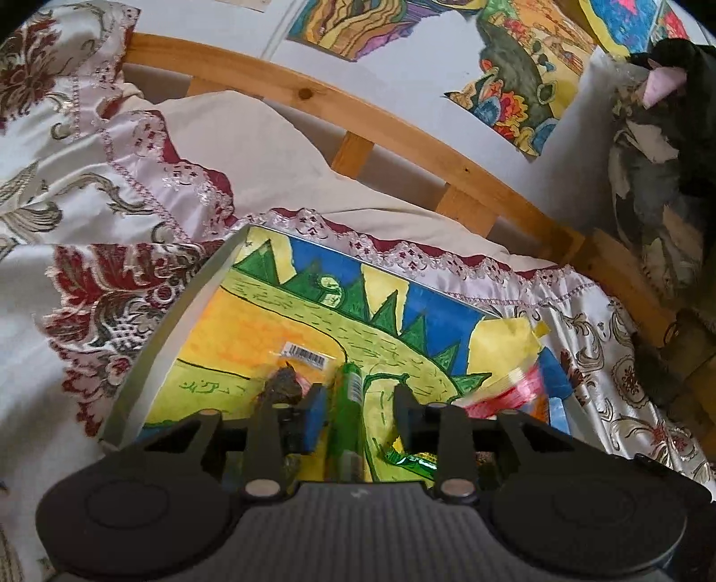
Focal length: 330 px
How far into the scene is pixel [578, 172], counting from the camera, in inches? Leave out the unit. 23.0
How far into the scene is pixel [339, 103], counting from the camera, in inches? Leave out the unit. 16.8
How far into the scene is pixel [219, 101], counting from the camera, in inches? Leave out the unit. 13.7
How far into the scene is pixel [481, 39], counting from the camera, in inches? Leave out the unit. 16.6
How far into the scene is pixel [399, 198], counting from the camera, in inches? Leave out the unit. 20.8
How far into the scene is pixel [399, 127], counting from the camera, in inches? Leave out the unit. 18.1
